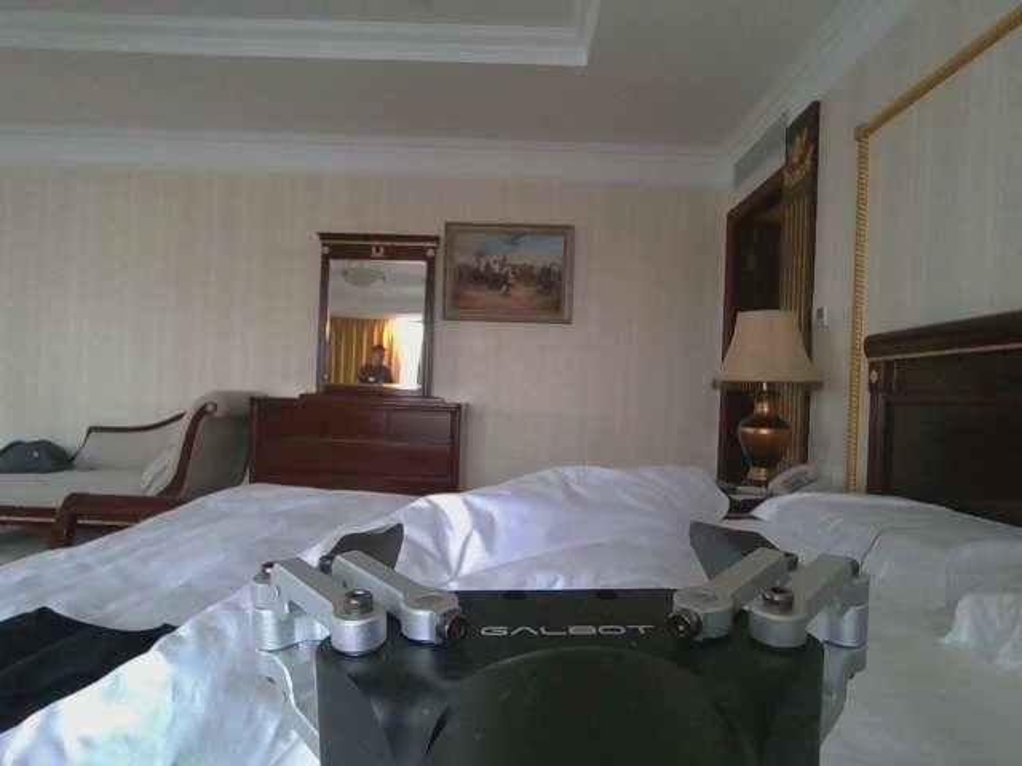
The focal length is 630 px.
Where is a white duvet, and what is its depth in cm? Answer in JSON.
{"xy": [566, 527], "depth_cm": 85.1}
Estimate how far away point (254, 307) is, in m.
3.90
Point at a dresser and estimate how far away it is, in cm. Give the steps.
Position in the image: (316, 439)
Endpoints: (250, 438), (459, 447)
Apparent size = √((459 - 250)² + (447 - 438)²) = 209 px
True size ≈ 115.2 cm
Distance = focal length · true size / apparent size = 630 · 115.2 / 209 = 347.3 cm
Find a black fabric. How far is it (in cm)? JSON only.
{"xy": [55, 655], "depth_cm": 61.5}
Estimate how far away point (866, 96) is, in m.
2.32
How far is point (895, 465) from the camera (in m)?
2.01
